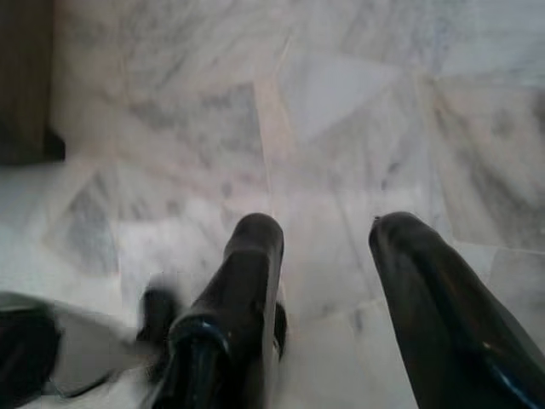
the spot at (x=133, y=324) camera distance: 651 millimeters
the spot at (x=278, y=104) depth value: 701 millimeters
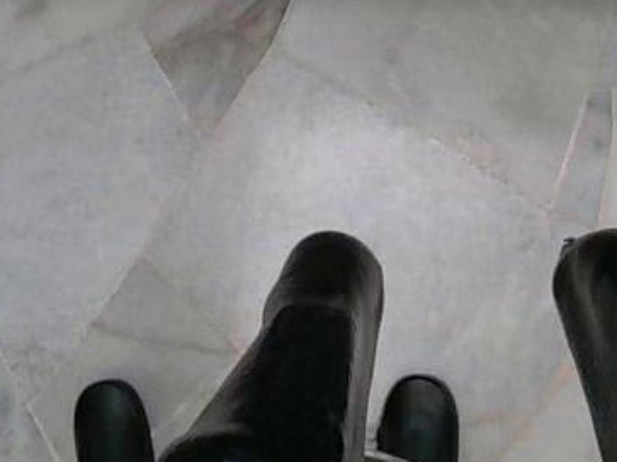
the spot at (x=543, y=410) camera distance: 615 millimeters
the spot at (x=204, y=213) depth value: 699 millimeters
